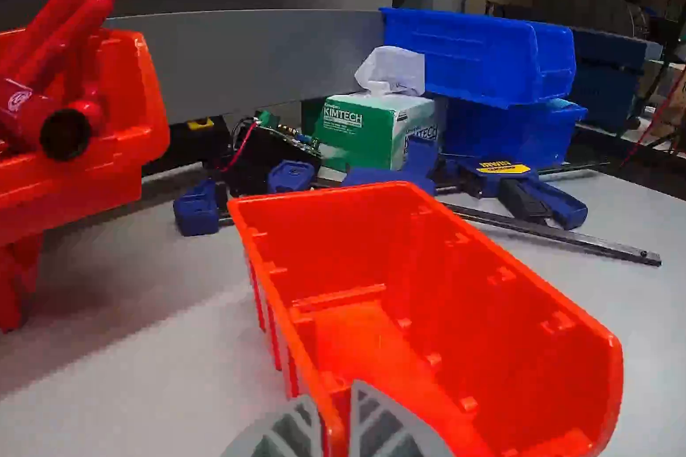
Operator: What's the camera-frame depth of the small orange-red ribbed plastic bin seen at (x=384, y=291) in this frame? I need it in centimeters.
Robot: Approximately 27.0 centimeters.
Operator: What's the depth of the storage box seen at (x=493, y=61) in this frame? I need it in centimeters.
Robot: Approximately 37.0 centimeters.
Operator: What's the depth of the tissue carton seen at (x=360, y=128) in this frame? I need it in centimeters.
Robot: Approximately 41.8 centimeters.
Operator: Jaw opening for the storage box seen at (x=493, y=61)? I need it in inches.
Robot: Maybe 3.0 inches.
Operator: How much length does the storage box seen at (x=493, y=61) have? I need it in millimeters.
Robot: It comes to about 163 millimeters.
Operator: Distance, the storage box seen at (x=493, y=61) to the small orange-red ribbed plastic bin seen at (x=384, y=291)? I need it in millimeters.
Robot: Estimated: 256 millimeters.
